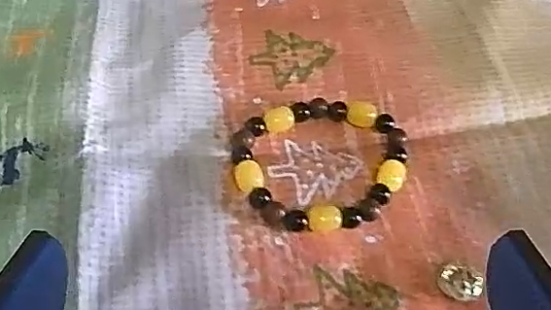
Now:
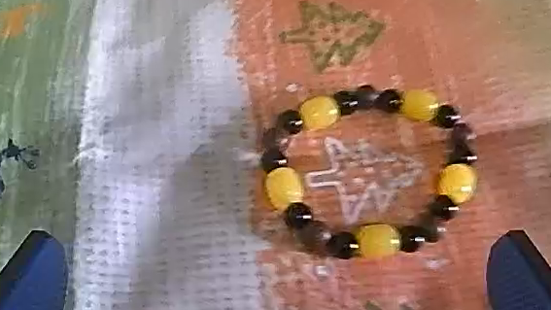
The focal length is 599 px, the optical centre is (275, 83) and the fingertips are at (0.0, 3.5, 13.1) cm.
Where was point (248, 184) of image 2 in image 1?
[220, 175]
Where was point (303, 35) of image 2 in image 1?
[267, 58]
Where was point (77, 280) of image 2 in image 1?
[81, 246]
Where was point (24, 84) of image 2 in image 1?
[36, 93]
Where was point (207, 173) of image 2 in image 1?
[187, 165]
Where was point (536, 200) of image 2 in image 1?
[460, 191]
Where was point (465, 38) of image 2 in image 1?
[403, 61]
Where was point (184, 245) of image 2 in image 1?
[168, 220]
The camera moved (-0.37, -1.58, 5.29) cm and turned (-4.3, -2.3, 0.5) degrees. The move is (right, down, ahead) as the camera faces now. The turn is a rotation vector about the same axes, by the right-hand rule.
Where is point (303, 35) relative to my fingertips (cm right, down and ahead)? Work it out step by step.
Match in image 1: (267, 58)
Lens distortion: small
With the camera's turn undone = (267, 58) rotated by (4.3, 2.3, -0.5) degrees = (291, 13)
Disparity in y = 13 - 35 = -22 px
Pixels from centre = 13 - 83 = -70 px
Depth = (focal length * move down - pixels from centre * move ahead) / disparity = (599 * (-1.58) - (-70) * 5.29) / (-22) = (-946.42 - (-370.3)) / (-22) = -576.12 / (-22) = 26.2 cm
Right of the camera = (x - centre x) * depth / focal length = (303 - 275) * 26.2 / 599 = 1.2 cm
Down from the camera = (y - centre y) * depth / focal length = (35 - 83) * 26.2 / 599 = -2.1 cm
From the fingertips = (right, down, depth) - fingertips = (1.2, -2.1, 26.2) - (0.0, 3.5, 13.1) = (1.2, -5.6, 13.1) cm
Would the fingertips close on that exact spot? no
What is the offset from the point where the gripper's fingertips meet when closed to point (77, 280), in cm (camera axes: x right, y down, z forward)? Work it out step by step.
Match in image 1: (81, 246)
Lens distortion: noticeable, but triangulation still works here
With the camera's turn undone = (81, 246) rotated by (4.3, 2.3, -0.5) degrees = (112, 198)
Disparity in y = 198 - 280 = -82 px
Pixels from centre = 198 - 83 = 115 px
Depth = (focal length * move down - pixels from centre * move ahead) / disparity = (599 * (-1.58) - 115 * 5.29) / (-82) = (-946.42 - 608.35) / (-82) = -1554.77 / (-82) = 19.0 cm
Right of the camera: about -6.8 cm
Down from the camera: about 6.7 cm
From the fingertips = (right, down, depth) - fingertips = (-6.8, 6.7, 19.0) - (0.0, 3.5, 13.1) = (-6.8, 3.2, 5.9) cm
Would the fingertips close on that exact spot? no
